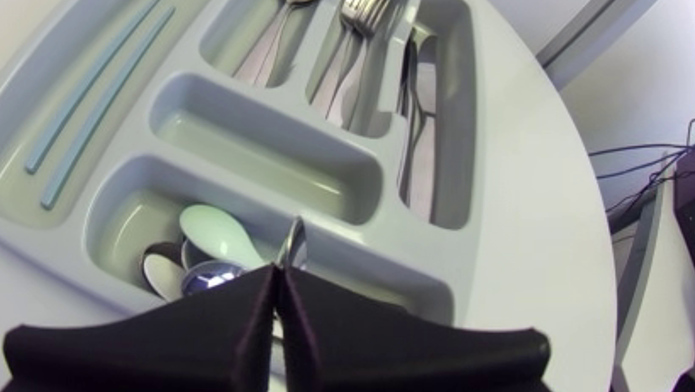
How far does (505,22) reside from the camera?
511 mm

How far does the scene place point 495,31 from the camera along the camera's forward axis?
472 millimetres

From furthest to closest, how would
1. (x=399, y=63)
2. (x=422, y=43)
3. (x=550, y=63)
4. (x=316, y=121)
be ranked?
(x=550, y=63), (x=422, y=43), (x=399, y=63), (x=316, y=121)

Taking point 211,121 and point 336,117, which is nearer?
point 211,121

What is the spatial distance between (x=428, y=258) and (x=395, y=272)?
0.019m

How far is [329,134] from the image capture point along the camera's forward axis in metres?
0.202

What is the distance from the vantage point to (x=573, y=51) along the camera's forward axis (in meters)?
0.471

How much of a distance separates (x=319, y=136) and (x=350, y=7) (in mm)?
179

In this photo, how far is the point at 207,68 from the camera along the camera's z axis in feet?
0.601

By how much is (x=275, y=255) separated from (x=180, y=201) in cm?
5.6

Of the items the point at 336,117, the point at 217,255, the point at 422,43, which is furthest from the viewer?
the point at 422,43

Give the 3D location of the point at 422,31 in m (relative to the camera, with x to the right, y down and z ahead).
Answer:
(0.082, -0.166, 0.366)

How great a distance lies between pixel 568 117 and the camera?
1.526ft

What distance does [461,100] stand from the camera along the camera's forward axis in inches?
11.33

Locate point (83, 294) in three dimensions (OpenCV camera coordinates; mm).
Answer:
(-126, 51, 152)

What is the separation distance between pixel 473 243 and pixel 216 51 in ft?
0.674

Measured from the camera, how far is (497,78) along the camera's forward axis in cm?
40.8

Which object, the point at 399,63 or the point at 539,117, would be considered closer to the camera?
the point at 399,63

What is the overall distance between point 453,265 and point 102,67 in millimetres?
247

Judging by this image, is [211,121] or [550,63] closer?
[211,121]

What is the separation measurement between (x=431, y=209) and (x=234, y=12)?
198mm

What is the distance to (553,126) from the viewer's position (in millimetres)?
428

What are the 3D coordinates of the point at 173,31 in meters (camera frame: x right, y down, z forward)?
(-0.123, -0.119, 0.240)
